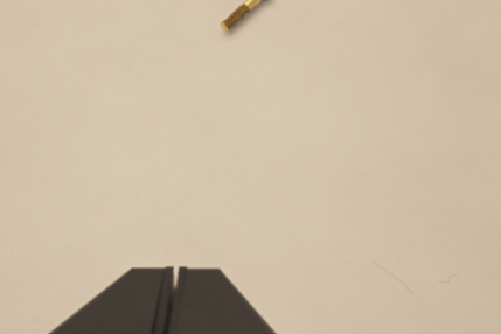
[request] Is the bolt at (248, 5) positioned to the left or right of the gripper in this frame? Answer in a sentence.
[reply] Relative to the gripper, the bolt at (248, 5) is on the right.
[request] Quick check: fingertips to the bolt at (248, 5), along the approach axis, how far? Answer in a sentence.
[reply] For the fingertips to be even with the bolt at (248, 5), the arm must advance 18.1 cm.
